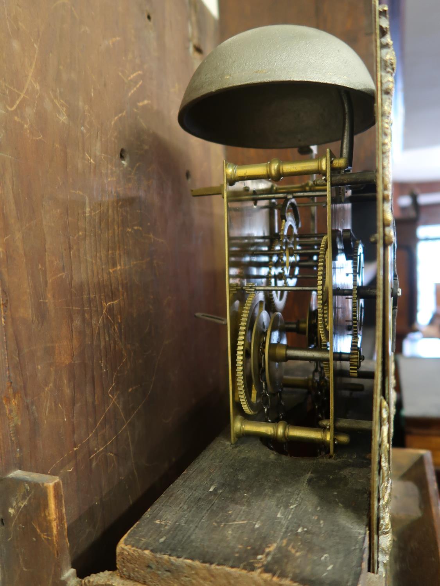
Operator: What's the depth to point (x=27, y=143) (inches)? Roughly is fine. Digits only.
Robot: 15
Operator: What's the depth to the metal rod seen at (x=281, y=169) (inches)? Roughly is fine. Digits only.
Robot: 17
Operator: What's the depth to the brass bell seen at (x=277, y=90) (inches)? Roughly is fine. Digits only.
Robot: 19
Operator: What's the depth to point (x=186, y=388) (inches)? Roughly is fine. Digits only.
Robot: 21
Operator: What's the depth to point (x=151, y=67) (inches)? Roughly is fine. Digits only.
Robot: 19
